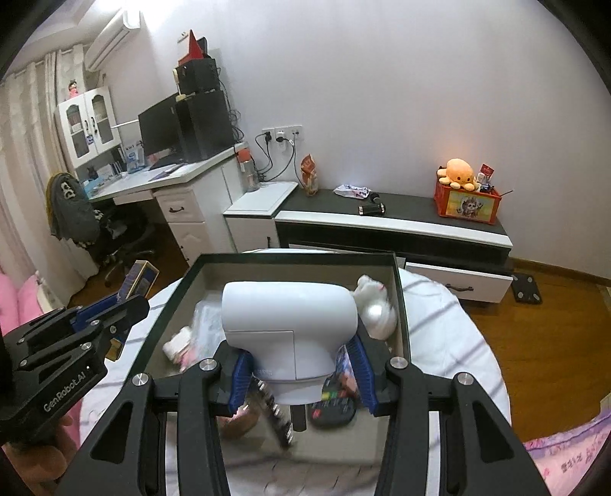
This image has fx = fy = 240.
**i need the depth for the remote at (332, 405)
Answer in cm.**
18.8 centimetres

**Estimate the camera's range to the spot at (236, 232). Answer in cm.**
127.0 centimetres

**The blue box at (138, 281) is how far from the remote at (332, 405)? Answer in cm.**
20.0 centimetres

